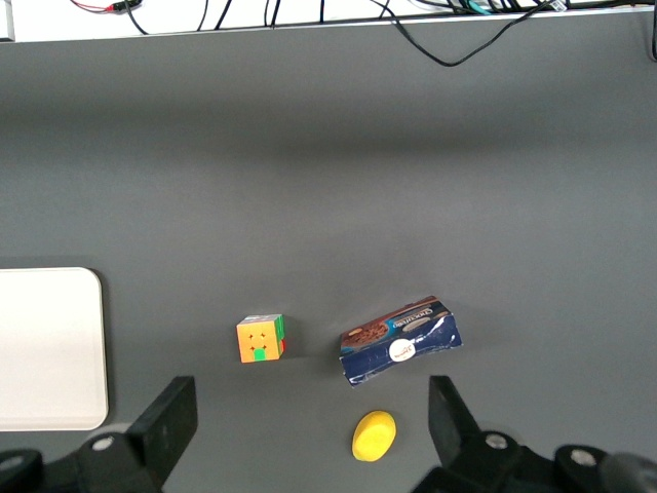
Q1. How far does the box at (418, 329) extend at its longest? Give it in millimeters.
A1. Roughly 155 millimeters at its longest.

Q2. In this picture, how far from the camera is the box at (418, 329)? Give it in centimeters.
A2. About 52.7 centimeters from the camera.

